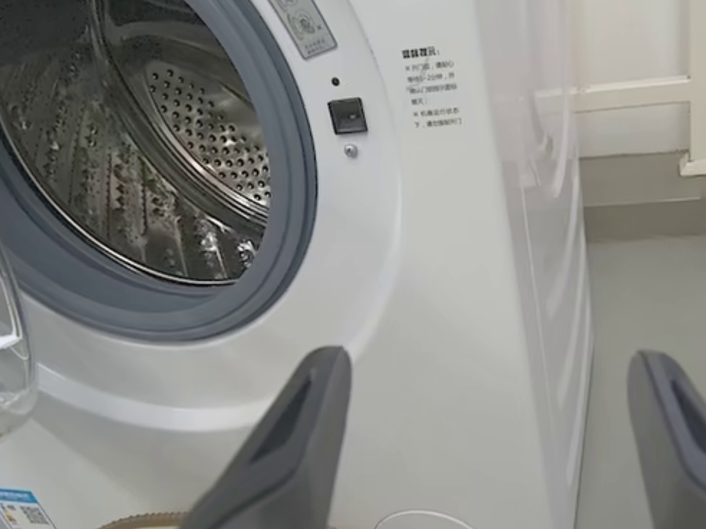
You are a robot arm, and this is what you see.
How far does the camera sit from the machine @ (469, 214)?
Somewhere near 41.7 cm.
